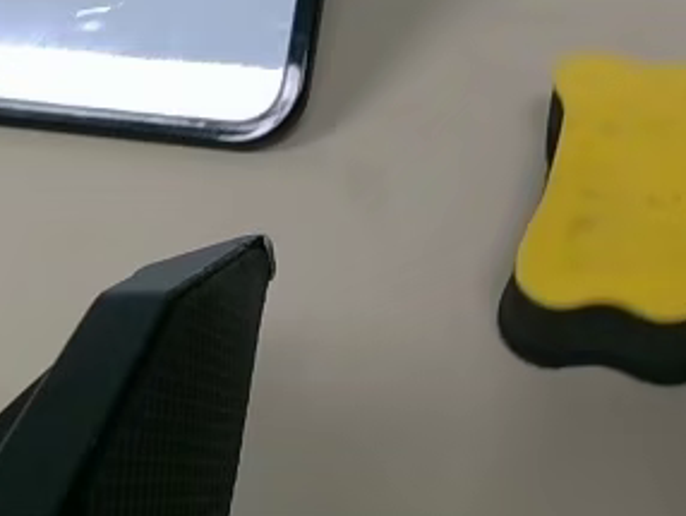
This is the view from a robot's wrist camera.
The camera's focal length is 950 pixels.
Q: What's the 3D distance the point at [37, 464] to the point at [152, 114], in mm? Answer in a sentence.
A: The point at [152, 114] lies at a distance from the point at [37, 464] of about 148 mm.
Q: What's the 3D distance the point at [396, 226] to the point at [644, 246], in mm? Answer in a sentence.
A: The point at [644, 246] lies at a distance from the point at [396, 226] of about 51 mm.
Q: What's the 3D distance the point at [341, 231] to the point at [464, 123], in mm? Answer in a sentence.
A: The point at [464, 123] lies at a distance from the point at [341, 231] of about 39 mm.
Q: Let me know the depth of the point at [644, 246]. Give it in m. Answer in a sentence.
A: The estimated depth of the point at [644, 246] from the camera is 0.160 m.
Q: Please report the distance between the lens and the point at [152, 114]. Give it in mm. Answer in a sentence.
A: Looking through the camera, the point at [152, 114] is about 206 mm away.
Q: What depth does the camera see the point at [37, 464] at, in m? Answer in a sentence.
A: The point at [37, 464] appears at a camera distance of 0.067 m.
